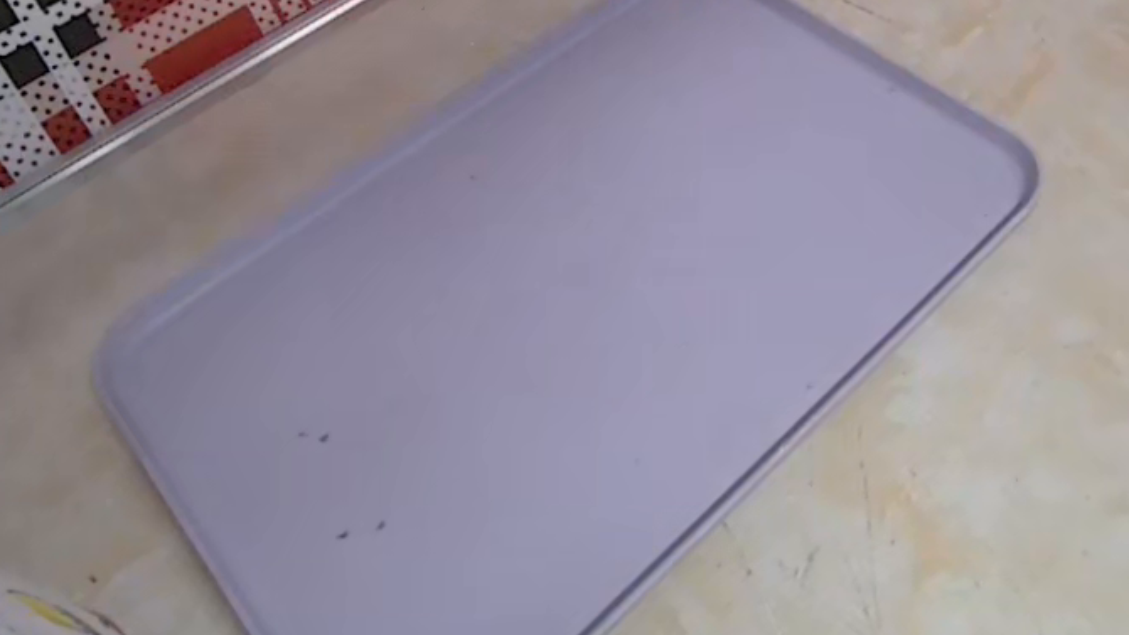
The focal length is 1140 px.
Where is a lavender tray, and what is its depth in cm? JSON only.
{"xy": [464, 389], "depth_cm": 48.6}
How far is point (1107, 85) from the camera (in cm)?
57.9
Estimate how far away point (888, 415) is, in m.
0.462
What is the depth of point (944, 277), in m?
0.504
